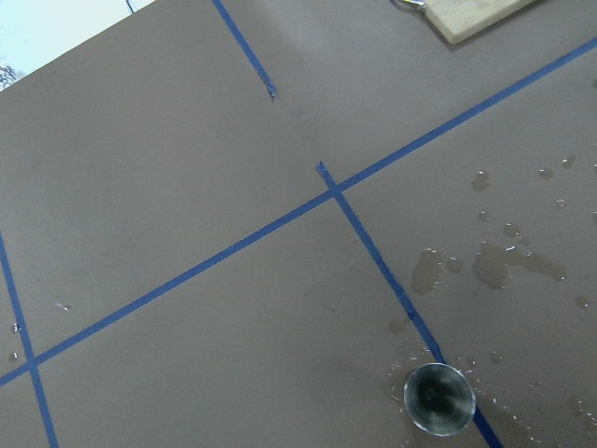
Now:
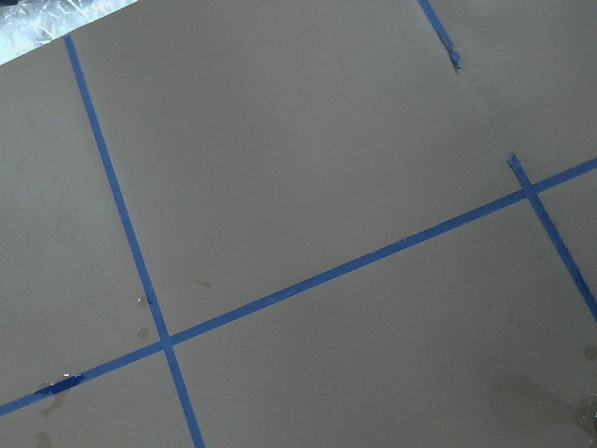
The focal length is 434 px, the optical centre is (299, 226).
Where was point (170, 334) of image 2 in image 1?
[35, 355]
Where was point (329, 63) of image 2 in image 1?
[171, 107]
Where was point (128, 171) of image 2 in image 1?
[7, 217]
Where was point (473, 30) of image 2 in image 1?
[285, 65]
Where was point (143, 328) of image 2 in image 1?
[13, 352]
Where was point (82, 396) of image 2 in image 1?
out of view
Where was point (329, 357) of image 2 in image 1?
[169, 359]
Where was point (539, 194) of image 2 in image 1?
[343, 192]
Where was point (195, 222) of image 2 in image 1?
[59, 254]
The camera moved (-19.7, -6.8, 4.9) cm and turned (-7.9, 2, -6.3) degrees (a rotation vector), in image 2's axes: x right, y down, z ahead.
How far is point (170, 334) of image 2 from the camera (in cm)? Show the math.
In image 1: (35, 355)
Lens distortion: small
Without the rotation = (35, 355) rotated by (7.9, -2, 6.3) degrees = (12, 264)
Disparity in x = 12 − 170 = -158 px
Pixels from centre = 12 − 299 = -287 px
Depth = (focal length × move right − pixels from centre × move ahead) ÷ disparity = (434 × (-19.7) − (-287) × 4.9) ÷ (-158) = (-8549.8 − (-1406.3)) ÷ (-158) = -7143.5 ÷ (-158) = 45.2 cm
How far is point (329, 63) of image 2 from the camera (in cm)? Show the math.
In image 1: (171, 107)
Lens distortion: small
Without the rotation = (171, 107) rotated by (7.9, -2, 6.3) degrees = (165, 23)
Disparity in x = 165 − 329 = -164 px
Pixels from centre = 165 − 299 = -134 px
Depth = (focal length × move right − pixels from centre × move ahead) ÷ disparity = (434 × (-19.7) − (-134) × 4.9) ÷ (-164) = (-8549.8 − (-656.6)) ÷ (-164) = -7893.2 ÷ (-164) = 48.1 cm
